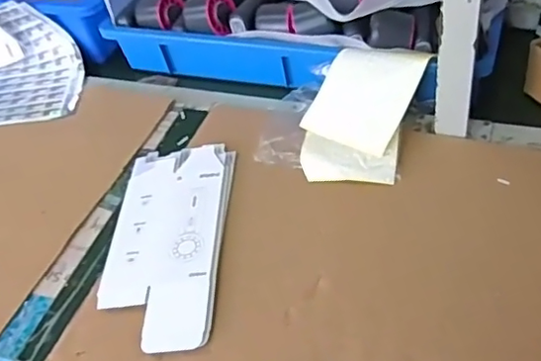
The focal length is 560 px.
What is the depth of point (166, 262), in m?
0.623
